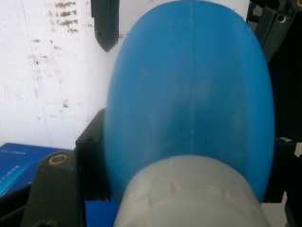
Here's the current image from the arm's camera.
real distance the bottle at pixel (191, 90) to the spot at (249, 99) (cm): 2
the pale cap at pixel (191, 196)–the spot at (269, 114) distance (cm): 4
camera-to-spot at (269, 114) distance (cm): 7
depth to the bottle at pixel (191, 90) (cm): 7
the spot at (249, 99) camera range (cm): 7
